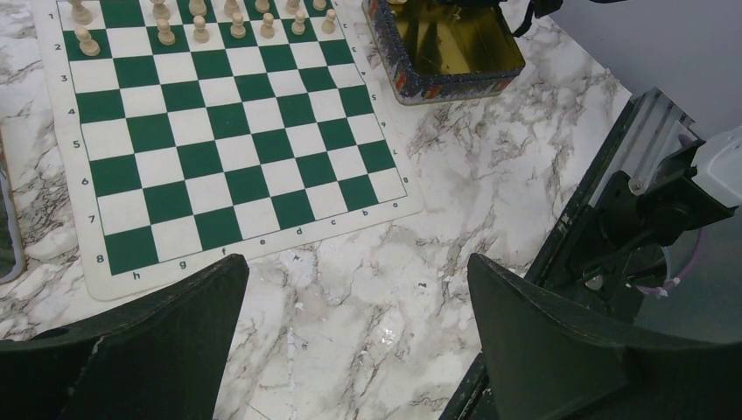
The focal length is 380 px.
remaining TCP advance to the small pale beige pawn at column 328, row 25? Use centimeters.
About 40.2 cm.
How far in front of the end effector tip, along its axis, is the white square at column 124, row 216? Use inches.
I'd say 5.4 in.
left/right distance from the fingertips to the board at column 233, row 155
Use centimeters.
I'd say 13.7 cm left.
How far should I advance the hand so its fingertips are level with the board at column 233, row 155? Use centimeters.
Roughly 21.7 cm.
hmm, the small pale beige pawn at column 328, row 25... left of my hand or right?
Hmm, left.
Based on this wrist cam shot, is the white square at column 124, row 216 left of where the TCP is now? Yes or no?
yes
